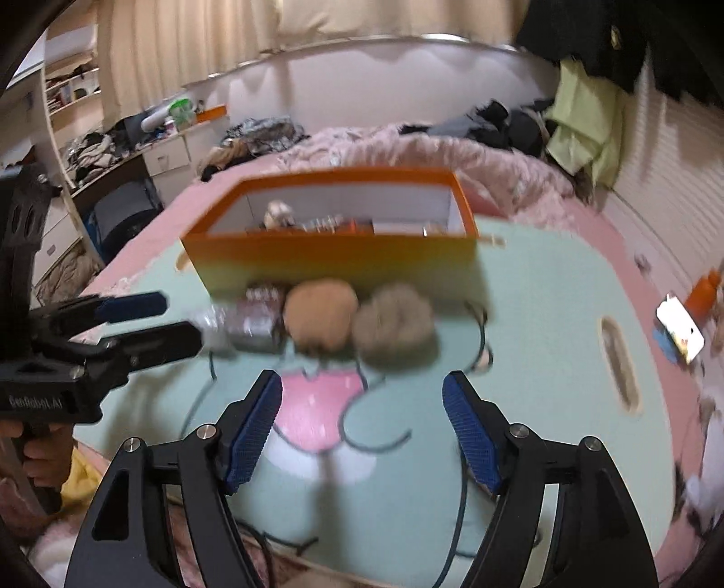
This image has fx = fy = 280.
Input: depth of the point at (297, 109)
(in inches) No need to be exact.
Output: About 48 in.
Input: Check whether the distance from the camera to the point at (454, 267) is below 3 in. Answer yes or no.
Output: No
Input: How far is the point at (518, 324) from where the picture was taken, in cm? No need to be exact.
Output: I'd say 19 cm.
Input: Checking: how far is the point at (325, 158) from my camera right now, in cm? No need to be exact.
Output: Somewhere near 68 cm.
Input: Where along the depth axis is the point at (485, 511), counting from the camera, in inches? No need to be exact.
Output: The depth is 4 in.
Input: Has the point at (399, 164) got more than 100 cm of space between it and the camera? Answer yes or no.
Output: No
